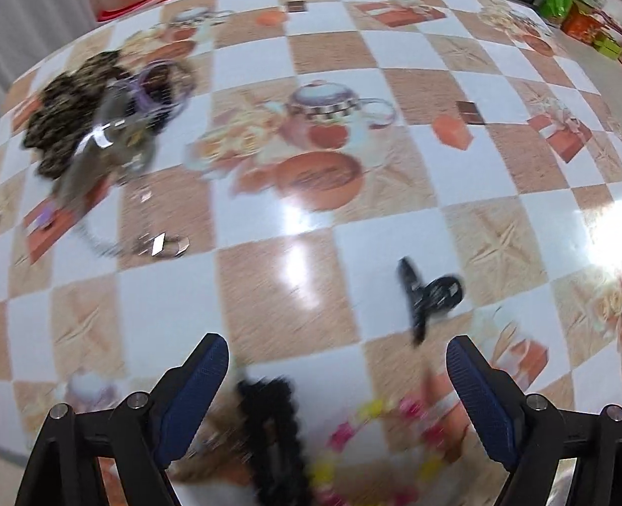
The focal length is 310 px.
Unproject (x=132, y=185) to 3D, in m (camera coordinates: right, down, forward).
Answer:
(-0.121, -0.045, 0.179)

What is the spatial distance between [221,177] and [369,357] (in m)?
0.133

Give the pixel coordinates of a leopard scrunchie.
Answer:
(73,118)

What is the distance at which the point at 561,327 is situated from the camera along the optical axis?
0.148 metres

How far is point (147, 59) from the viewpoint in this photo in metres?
0.223

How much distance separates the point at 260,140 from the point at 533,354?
0.219m

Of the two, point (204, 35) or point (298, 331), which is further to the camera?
point (204, 35)

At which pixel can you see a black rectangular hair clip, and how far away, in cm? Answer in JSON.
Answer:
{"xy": [278, 447], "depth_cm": 12.8}

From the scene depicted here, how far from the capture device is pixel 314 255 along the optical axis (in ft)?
0.538

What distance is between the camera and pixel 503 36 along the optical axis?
24.4 centimetres

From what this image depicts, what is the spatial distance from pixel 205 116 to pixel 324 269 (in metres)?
0.139

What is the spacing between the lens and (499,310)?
0.153m

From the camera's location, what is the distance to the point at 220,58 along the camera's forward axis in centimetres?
21.7

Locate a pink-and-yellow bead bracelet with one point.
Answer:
(377, 457)

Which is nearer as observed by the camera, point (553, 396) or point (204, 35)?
point (553, 396)

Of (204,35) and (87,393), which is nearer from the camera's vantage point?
(87,393)

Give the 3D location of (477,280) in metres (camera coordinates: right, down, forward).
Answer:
(0.095, 0.016, 0.159)

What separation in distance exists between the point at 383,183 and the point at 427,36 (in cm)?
19.1

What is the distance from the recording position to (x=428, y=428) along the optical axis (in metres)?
0.134

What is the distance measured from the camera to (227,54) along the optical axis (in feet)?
0.718
